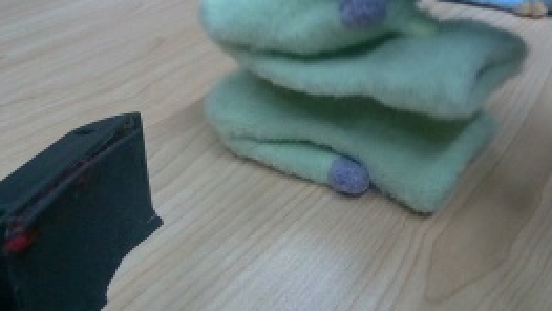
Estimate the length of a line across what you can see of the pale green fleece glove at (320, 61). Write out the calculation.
Real size: about 12.5 cm
Edge pixels: (199, 11), (491, 133)
Size in pixels = sqrt((491 - 199)^2 + (133 - 11)^2) = 316 px
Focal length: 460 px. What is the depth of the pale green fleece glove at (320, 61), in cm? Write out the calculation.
Distance = focal length * real size / size in pixels = 460 * 12.5 / 316 = 18.2 cm
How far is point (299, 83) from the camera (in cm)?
16.5
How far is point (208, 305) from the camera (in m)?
0.14
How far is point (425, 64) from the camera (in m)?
0.15
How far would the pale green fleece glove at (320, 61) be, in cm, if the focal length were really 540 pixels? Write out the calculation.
Distance = focal length * real size / size in pixels = 540 * 12.5 / 316 = 21.4 cm
